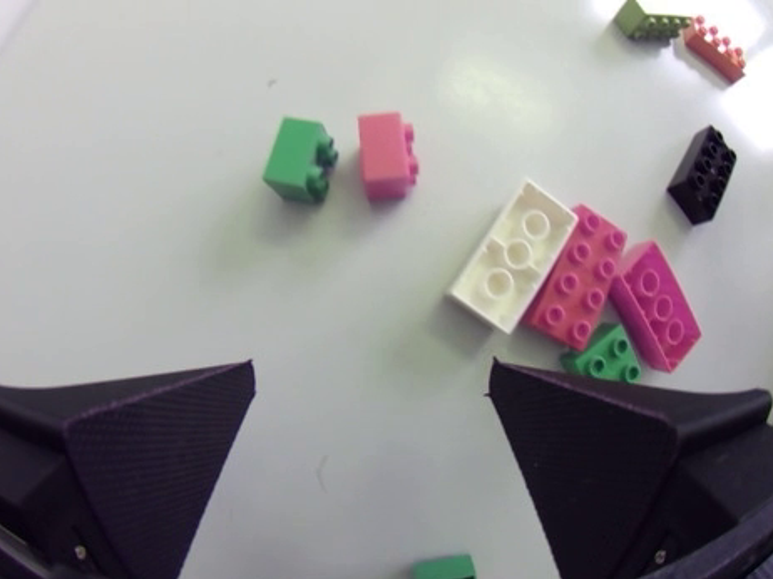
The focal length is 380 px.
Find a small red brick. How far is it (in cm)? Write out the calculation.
Pixel: (387, 154)
Endpoints: (360, 160), (414, 154)
Span in pixels = sqrt((414 - 360)^2 + (160 - 154)^2) = 54 px
Actual span: about 2.2 cm
Distance from the camera = focal length * actual span / span in pixels = 380 * 2.2 / 54 = 15.5 cm
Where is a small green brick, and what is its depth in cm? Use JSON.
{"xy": [298, 159], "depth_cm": 15.5}
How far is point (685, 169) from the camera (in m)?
0.16
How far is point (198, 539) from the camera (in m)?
0.17
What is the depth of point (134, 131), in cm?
19.7
